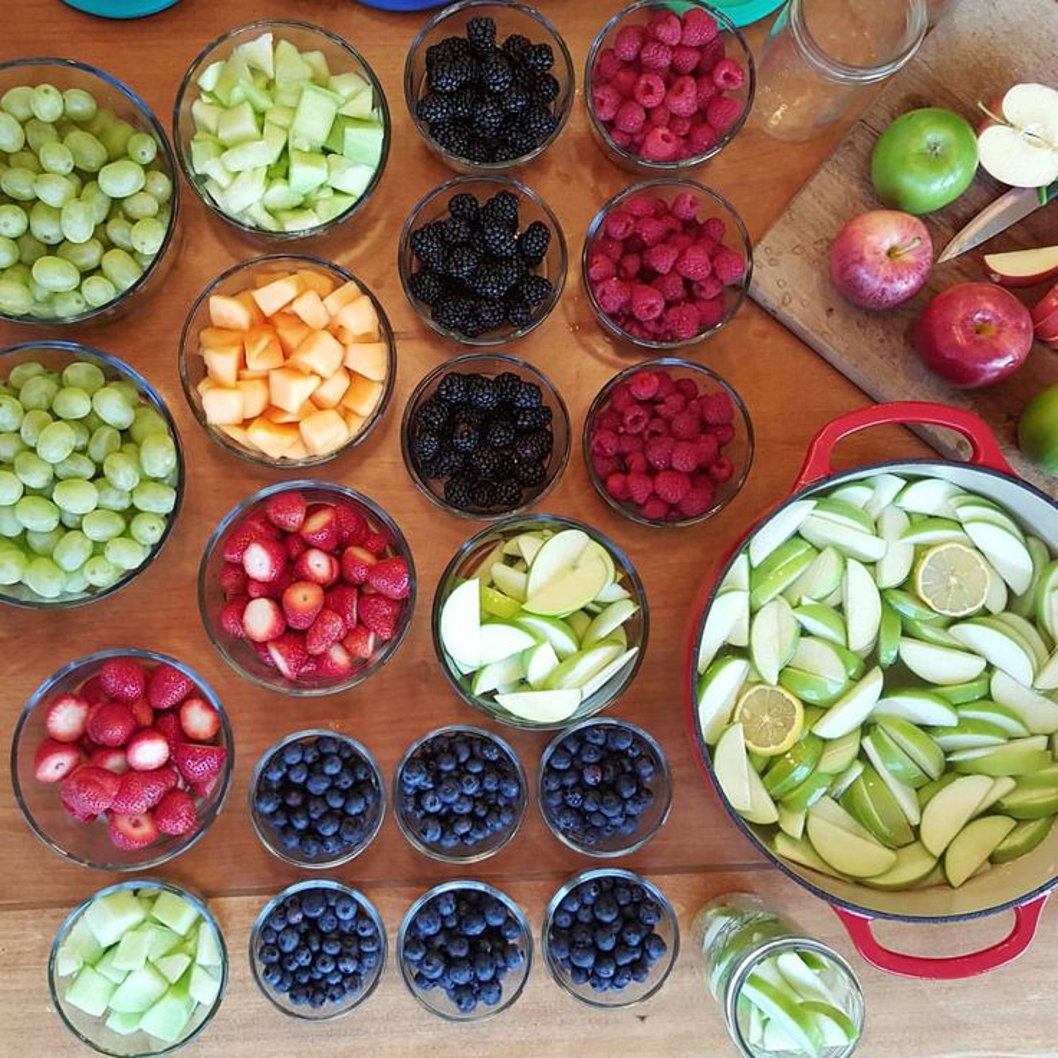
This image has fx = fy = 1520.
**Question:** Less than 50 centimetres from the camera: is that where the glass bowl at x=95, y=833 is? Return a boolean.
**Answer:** False

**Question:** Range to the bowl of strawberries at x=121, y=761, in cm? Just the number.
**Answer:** 109.7

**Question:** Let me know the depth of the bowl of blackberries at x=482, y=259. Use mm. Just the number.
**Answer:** 1105

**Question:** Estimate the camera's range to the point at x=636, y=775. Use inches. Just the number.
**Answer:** 43.7

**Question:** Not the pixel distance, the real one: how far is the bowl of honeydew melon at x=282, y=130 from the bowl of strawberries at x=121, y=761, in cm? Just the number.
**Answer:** 46.7

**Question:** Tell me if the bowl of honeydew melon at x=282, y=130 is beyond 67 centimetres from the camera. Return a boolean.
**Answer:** True

